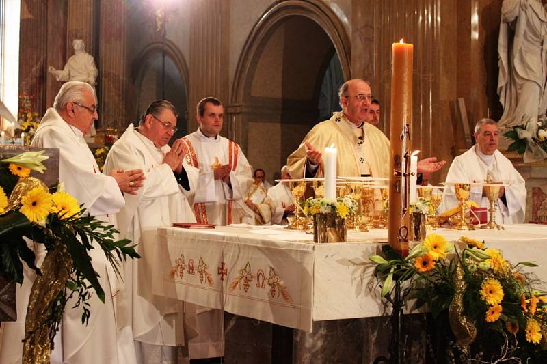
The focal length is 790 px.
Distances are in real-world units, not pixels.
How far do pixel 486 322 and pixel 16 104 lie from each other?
14.3 m

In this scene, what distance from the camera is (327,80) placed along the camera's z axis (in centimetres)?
1625

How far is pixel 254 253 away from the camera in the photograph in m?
3.31

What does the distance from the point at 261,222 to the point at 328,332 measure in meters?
2.84

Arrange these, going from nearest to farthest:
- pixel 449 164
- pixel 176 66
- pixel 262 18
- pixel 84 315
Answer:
pixel 84 315, pixel 449 164, pixel 262 18, pixel 176 66

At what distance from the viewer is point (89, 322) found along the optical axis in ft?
13.9

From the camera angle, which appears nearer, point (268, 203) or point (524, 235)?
point (524, 235)

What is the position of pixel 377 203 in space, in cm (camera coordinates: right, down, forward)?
(55, 12, 419)

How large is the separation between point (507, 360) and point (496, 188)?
103 cm

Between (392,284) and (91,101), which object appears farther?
(91,101)

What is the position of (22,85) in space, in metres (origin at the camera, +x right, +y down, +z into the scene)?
(-4.73, -1.82, 14.92)

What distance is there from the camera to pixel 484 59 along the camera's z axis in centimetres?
841

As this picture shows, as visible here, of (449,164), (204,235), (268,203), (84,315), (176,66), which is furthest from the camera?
(176,66)

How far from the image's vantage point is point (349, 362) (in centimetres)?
358

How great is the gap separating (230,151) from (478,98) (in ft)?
10.5

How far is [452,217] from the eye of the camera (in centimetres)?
409

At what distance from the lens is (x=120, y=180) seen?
4289mm

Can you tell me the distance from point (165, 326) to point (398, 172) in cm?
201

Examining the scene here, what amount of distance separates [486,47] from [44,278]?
6725 mm

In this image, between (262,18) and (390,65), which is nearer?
(390,65)

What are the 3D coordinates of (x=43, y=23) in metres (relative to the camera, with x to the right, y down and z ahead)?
(-4.43, -3.05, 15.21)

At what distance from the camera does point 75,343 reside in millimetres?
4172

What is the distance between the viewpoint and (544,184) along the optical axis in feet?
25.6
